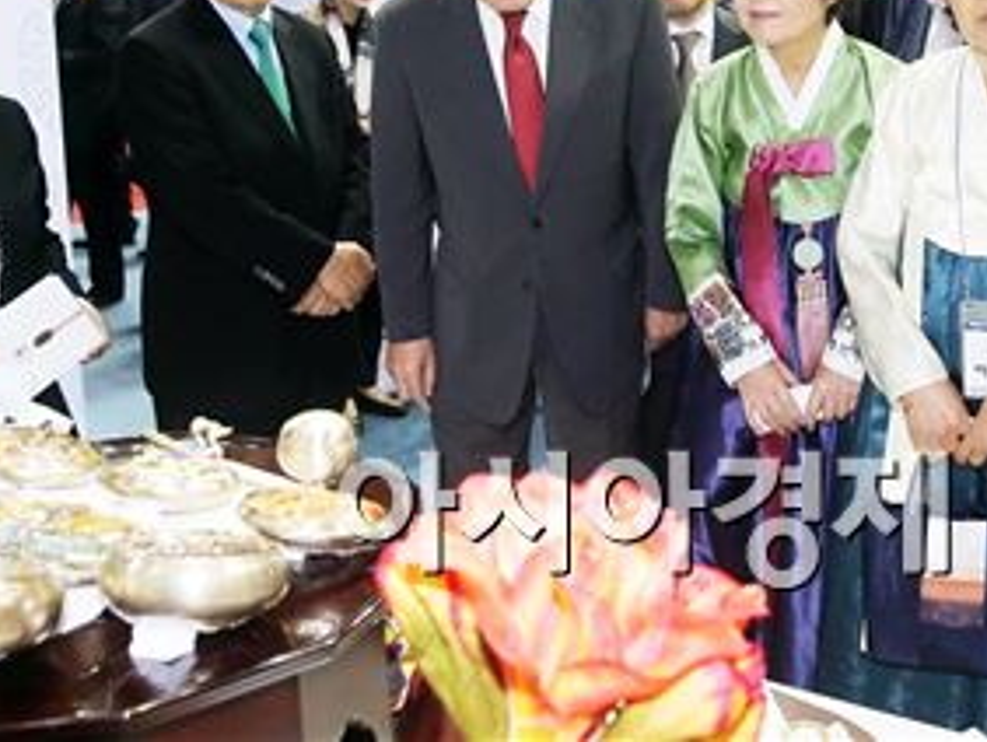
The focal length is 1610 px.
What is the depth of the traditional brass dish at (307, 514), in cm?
146.3
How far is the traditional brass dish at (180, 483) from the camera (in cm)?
156.2
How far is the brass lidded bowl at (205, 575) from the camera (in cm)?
125.4
